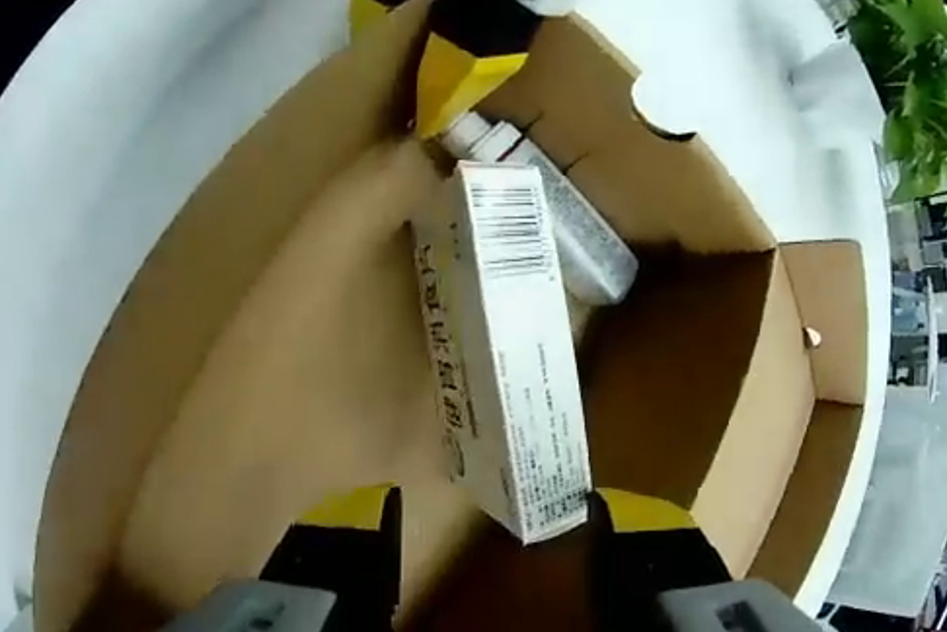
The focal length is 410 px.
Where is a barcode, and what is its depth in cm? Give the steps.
Pixel: (511, 231)
Opposite edges: (506, 185), (518, 274)
Span in the image = sqrt((518 - 506)**2 + (274 - 185)**2) = 90 px
True span ~ 2.6 cm
Distance = focal length * true span / span in the image = 410 * 2.6 / 90 = 11.8 cm
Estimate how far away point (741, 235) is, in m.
0.139
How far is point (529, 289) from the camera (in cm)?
11.7
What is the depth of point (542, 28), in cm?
11.2
